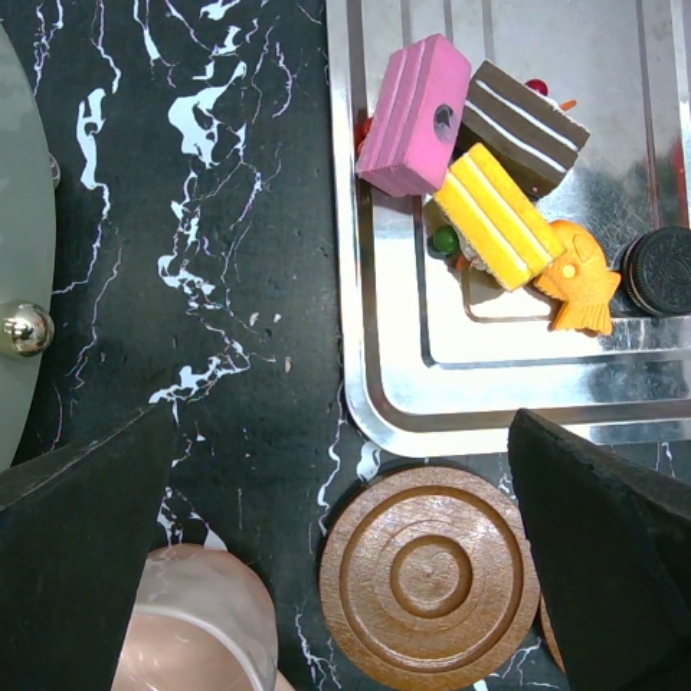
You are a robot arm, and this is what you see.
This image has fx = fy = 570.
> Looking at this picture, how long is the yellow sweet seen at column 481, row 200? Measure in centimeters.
about 6.4 centimeters
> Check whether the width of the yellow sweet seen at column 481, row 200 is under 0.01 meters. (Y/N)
N
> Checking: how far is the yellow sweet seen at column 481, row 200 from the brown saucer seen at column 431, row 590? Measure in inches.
about 7.4 inches
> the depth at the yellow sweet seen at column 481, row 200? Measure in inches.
about 10.2 inches
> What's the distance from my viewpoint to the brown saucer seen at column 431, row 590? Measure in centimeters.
about 27.5 centimeters
